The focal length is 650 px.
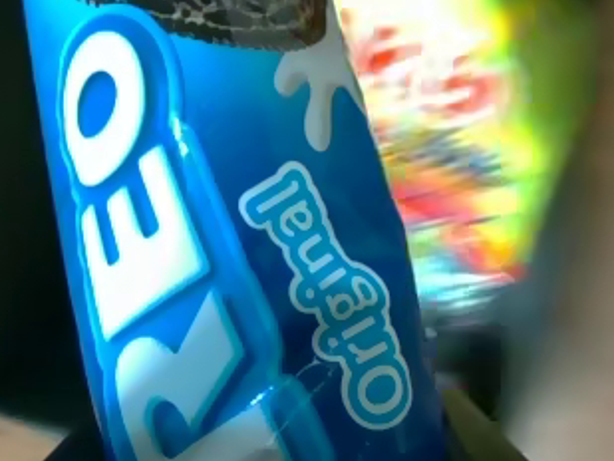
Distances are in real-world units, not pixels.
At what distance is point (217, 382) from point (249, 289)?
1.0 cm

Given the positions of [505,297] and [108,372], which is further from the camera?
[505,297]

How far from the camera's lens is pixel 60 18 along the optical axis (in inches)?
2.99

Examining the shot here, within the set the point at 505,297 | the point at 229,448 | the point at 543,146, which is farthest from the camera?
the point at 505,297

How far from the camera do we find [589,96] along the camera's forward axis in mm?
226

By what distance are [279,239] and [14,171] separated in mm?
200

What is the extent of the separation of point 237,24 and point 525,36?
16.7 cm

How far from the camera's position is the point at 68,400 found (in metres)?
0.238

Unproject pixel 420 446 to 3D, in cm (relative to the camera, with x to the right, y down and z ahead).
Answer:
(1.2, 2.4, 7.3)

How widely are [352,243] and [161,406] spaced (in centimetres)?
2.7

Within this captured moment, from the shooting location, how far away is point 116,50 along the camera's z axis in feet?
0.237

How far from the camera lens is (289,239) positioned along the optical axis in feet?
0.229

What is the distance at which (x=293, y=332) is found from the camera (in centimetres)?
6.8

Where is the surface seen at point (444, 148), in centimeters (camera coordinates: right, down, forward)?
(4.7, -2.9, 22.4)

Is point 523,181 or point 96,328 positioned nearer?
point 96,328

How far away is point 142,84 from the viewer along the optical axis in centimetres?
7.1

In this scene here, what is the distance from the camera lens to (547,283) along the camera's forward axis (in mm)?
243
